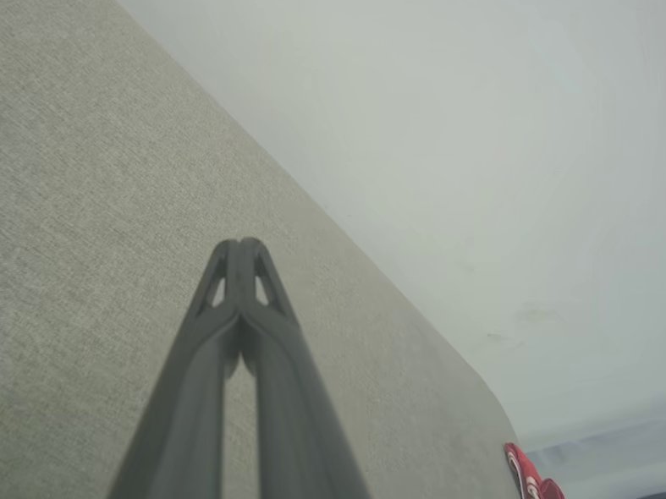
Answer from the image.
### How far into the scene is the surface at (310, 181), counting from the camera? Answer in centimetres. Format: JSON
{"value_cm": 69.4}

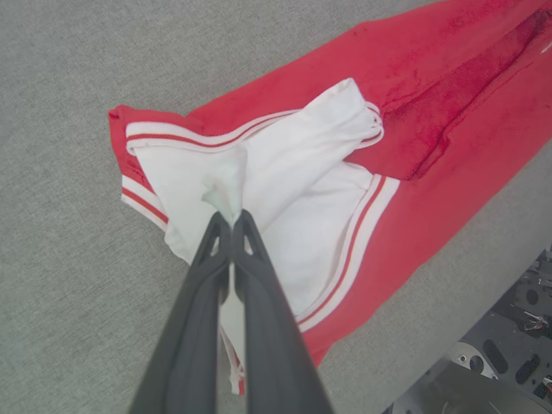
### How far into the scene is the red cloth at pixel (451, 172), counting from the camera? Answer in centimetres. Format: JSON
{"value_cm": 23.3}

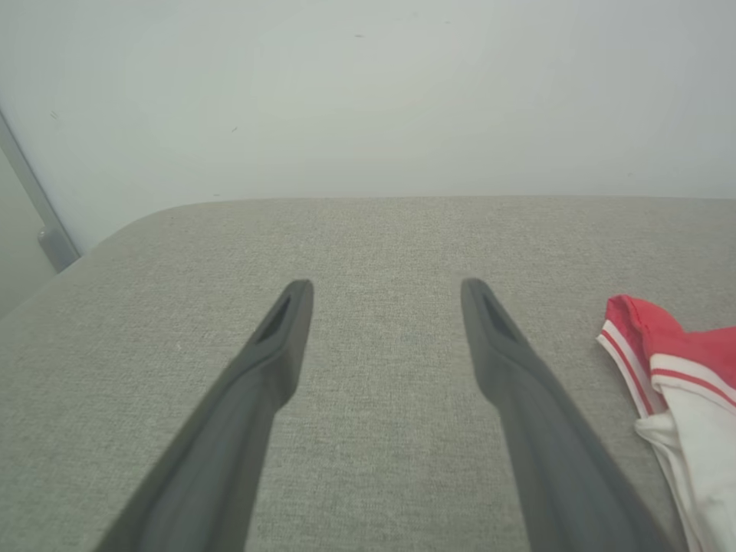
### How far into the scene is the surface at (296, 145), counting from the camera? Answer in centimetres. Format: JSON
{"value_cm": 60.2}

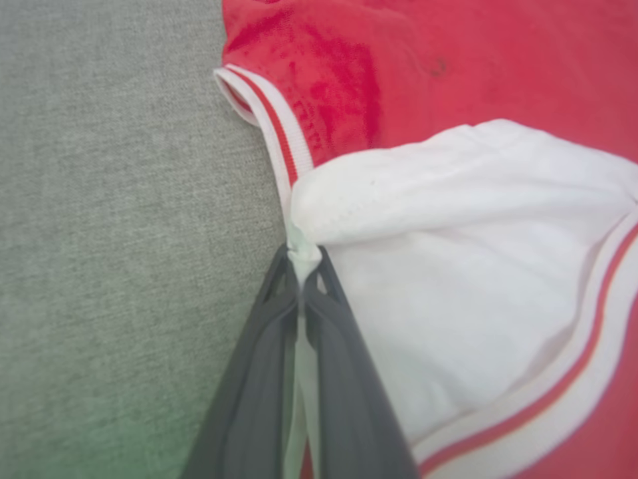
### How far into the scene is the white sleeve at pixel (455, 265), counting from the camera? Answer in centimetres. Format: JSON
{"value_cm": 10.7}

